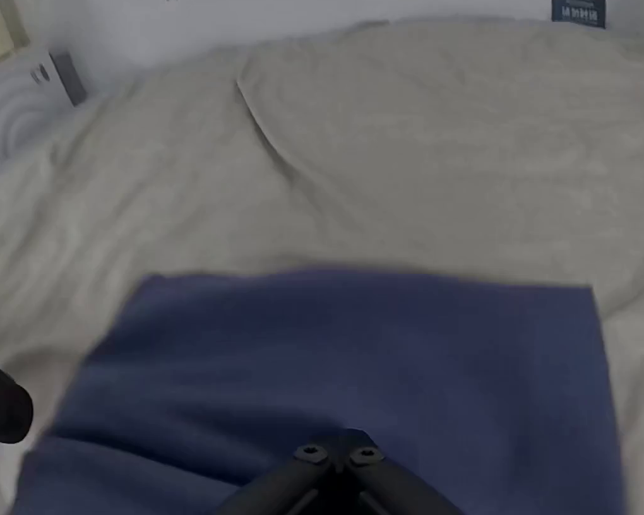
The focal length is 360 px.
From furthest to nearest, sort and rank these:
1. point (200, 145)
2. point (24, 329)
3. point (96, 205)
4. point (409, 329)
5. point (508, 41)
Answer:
point (508, 41), point (200, 145), point (96, 205), point (24, 329), point (409, 329)

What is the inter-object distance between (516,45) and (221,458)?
26.95 inches

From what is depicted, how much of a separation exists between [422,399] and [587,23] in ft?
3.908

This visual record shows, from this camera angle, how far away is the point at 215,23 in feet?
3.328

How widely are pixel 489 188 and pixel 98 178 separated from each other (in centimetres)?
43.9

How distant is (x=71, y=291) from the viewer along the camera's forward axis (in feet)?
0.814

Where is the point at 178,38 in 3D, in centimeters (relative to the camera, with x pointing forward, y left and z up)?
(107.7, 52.0, 78.7)

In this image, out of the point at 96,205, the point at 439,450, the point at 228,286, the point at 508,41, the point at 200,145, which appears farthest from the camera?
the point at 508,41

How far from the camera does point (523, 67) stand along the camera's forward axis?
0.400 metres

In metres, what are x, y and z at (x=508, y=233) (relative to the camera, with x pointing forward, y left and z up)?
(0.200, -0.114, 0.016)

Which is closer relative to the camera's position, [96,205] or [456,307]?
[456,307]

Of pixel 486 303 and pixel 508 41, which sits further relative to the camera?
pixel 508 41

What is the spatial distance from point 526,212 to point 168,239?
0.261 meters

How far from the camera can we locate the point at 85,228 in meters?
0.311

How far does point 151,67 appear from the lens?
3.782 ft

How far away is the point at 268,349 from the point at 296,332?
1.6cm

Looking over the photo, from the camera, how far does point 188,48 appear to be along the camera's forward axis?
43.20 inches

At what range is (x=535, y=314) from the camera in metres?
0.152

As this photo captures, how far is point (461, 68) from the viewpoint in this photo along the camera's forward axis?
420 mm

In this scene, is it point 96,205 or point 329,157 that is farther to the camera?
point 96,205

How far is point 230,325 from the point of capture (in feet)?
0.604

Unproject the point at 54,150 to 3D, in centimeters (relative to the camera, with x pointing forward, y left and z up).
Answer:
(59.7, 55.8, 22.8)

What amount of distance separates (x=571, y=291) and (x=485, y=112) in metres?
0.230
